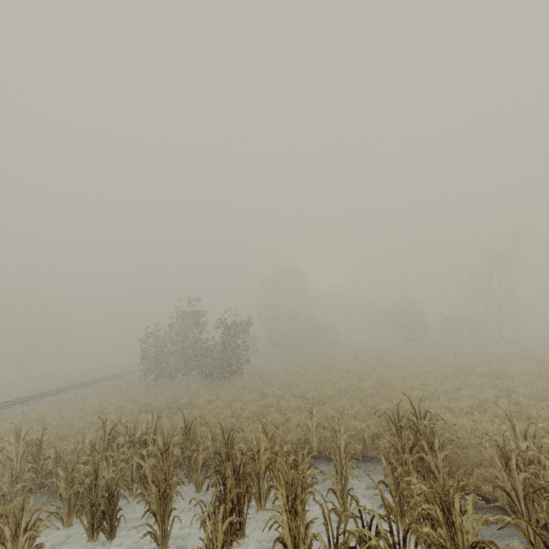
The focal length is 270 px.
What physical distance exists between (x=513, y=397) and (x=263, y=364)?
74.3 ft

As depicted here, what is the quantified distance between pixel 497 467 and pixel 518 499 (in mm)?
2079

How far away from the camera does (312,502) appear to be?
6.25 metres

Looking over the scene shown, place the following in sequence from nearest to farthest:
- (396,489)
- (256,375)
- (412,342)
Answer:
1. (396,489)
2. (256,375)
3. (412,342)

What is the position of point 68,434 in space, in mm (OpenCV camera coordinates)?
(-8461, 6561, 11258)

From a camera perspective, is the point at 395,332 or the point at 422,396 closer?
the point at 422,396

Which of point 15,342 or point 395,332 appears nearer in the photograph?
point 395,332

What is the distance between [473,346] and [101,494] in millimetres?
29023

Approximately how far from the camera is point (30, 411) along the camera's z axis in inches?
658

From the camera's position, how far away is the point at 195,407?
510 inches

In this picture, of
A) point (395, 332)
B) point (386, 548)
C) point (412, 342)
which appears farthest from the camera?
point (395, 332)

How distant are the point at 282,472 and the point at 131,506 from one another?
208 inches

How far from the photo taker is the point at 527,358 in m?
16.6

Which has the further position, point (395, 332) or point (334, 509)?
point (395, 332)

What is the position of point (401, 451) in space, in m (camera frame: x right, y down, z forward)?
(2.86, 4.00, 6.20)

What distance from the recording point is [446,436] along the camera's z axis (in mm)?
5512

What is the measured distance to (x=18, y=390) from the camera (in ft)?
88.9

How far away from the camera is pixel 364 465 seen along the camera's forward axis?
24.6 feet
